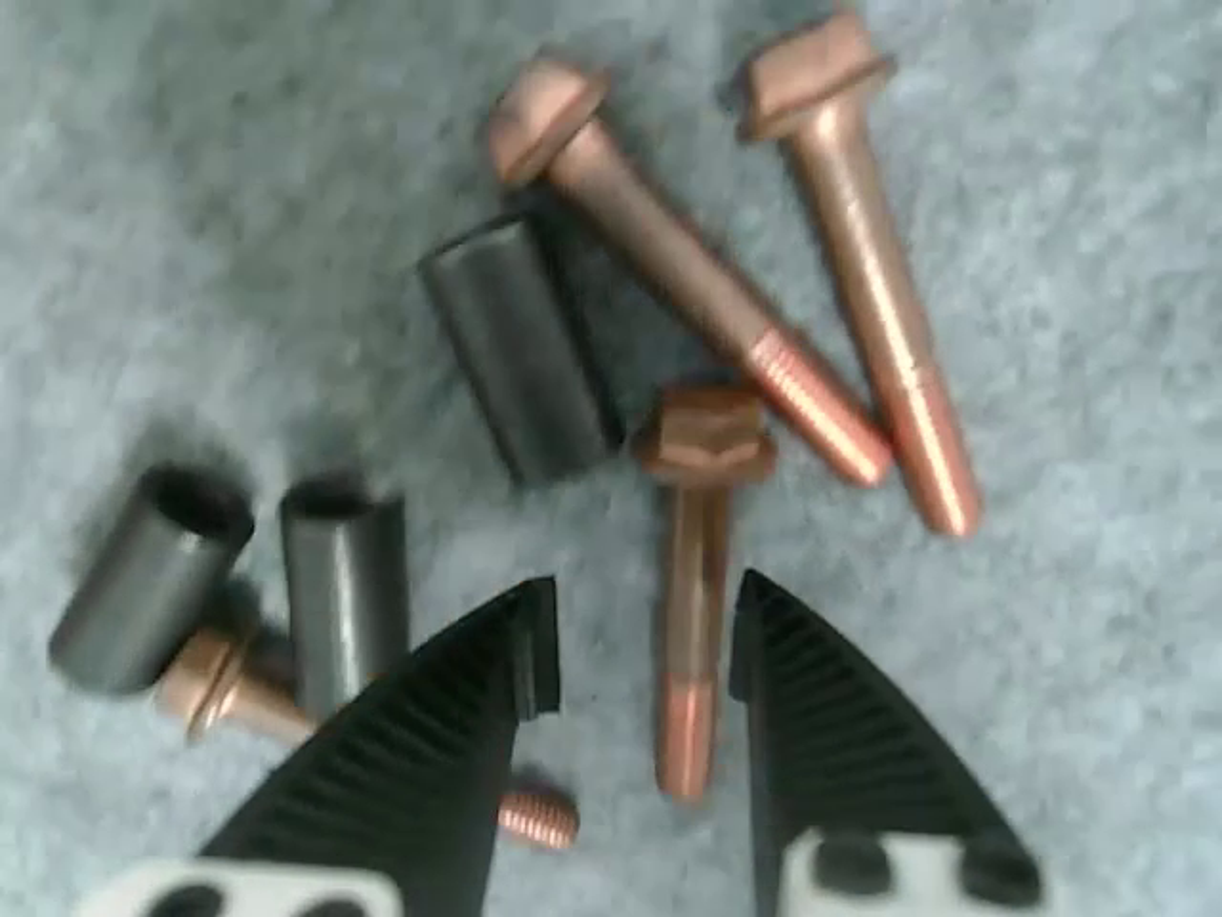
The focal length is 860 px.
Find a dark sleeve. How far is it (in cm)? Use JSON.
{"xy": [526, 344], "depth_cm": 11.5}
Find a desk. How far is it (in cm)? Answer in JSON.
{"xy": [1070, 230], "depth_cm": 12.2}
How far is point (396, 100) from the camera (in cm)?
11.8
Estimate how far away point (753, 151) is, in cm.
11.9
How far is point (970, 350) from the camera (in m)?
0.13
